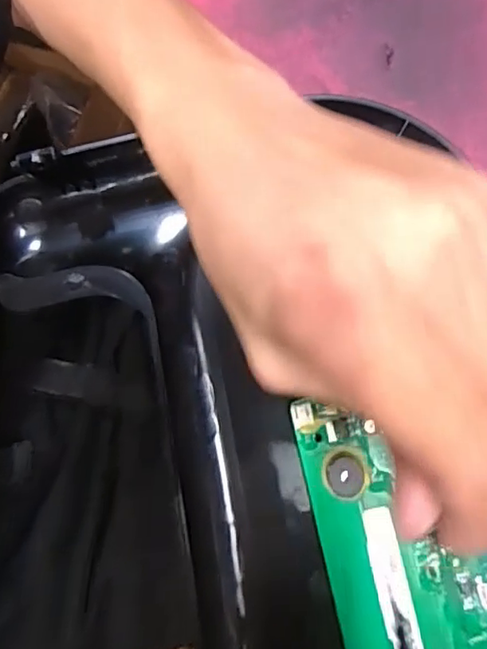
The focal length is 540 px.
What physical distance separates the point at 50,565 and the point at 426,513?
346 mm

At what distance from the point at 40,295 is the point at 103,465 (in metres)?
0.220

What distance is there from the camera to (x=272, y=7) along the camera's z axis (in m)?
0.240

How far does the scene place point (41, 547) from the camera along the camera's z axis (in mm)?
424

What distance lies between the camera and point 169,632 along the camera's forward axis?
504 millimetres

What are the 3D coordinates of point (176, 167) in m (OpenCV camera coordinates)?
(-0.020, -0.050, 0.158)

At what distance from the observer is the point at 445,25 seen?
0.236m

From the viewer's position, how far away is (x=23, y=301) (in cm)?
23.6

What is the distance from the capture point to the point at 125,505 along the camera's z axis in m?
0.437

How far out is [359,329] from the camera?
104 mm

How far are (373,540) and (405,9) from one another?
236mm

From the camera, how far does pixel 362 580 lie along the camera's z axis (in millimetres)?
232

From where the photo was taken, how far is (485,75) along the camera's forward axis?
0.235 meters

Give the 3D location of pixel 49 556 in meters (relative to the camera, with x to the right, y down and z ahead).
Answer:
(-0.124, 0.130, 0.425)

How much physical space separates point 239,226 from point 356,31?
0.182 meters

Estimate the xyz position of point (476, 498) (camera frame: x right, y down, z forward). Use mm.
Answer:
(46, 29, 118)
